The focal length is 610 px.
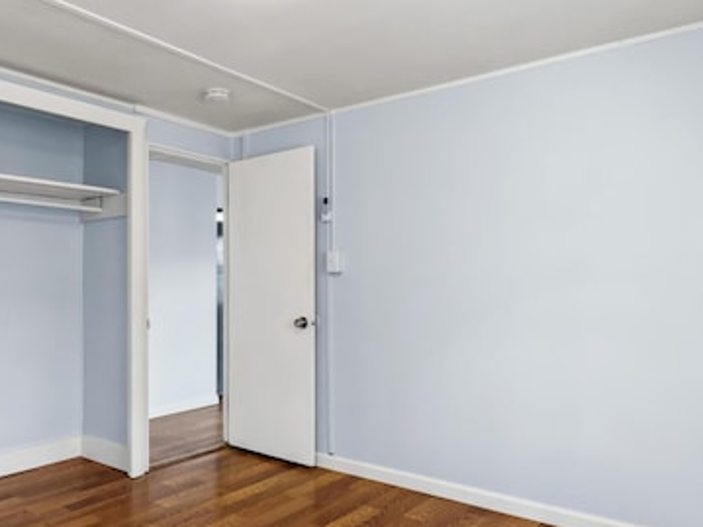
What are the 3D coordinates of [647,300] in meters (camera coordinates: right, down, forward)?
(1.39, 0.18, 3.11)

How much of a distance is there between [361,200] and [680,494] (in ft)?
7.59

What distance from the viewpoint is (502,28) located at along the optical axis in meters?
2.96

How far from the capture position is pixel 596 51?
3.27 metres

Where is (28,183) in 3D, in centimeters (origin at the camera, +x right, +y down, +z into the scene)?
(-191, -48, 338)

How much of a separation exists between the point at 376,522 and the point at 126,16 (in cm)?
279

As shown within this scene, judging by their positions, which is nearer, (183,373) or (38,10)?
(38,10)

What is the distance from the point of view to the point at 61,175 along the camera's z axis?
4.09 metres

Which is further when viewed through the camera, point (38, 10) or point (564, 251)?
point (564, 251)

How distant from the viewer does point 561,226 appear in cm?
335

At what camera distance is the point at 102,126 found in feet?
12.2

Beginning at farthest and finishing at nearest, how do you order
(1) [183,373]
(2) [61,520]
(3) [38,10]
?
(1) [183,373] → (2) [61,520] → (3) [38,10]

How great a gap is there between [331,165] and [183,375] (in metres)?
2.71

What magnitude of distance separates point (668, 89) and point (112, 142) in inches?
127

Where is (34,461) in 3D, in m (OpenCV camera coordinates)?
(-2.12, 1.32, 3.81)

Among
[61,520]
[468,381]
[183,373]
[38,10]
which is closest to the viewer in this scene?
[38,10]

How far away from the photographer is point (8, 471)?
12.0 feet

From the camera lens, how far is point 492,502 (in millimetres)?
3481

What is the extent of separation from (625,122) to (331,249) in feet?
6.08

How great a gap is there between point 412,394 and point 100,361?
2.11m

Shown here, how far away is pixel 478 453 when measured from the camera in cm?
355

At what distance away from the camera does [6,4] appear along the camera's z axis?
2.44m

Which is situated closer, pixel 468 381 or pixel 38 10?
pixel 38 10
